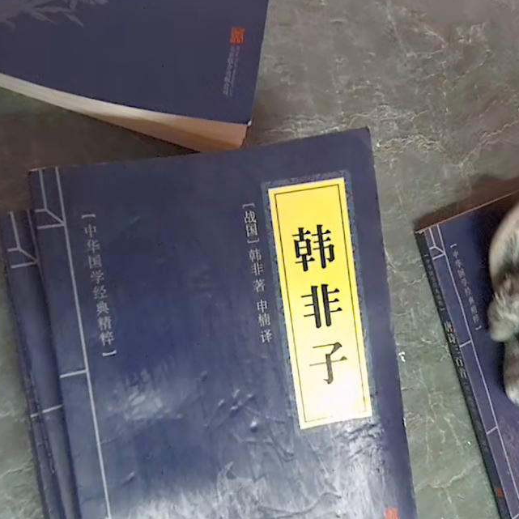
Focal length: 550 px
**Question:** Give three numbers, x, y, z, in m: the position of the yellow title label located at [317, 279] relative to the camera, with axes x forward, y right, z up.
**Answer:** [0.214, 0.018, -0.003]

